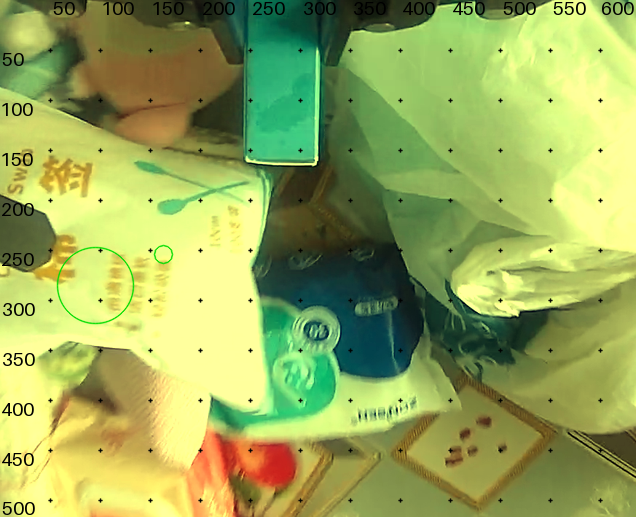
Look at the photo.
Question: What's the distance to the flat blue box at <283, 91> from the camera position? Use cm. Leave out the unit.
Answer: 13.0

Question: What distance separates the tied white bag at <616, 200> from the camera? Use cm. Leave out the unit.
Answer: 14.0

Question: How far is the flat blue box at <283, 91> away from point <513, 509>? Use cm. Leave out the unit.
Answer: 27.8

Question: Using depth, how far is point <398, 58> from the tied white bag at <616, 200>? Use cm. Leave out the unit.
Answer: 8.1

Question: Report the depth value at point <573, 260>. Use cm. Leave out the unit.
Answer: 15.3

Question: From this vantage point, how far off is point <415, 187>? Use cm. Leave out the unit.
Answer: 18.5

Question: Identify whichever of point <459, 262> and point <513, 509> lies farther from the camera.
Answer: point <513, 509>

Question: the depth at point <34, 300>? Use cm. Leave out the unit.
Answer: 14.3

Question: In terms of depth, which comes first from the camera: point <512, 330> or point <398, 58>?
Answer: point <398, 58>

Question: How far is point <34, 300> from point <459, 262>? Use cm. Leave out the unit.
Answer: 13.5

